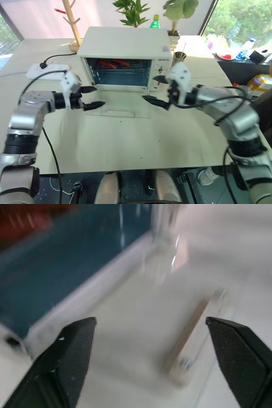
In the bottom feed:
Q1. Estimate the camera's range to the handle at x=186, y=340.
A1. 18.0cm

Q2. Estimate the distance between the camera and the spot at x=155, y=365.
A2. 16.5cm

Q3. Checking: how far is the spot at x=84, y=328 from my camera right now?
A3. 8.4cm

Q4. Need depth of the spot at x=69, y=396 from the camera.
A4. 6.5cm

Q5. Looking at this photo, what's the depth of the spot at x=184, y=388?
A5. 15.2cm

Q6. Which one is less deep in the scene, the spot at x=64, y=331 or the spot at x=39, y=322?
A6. the spot at x=64, y=331

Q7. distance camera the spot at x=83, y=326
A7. 8.4cm

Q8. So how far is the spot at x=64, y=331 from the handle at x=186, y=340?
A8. 13.7cm

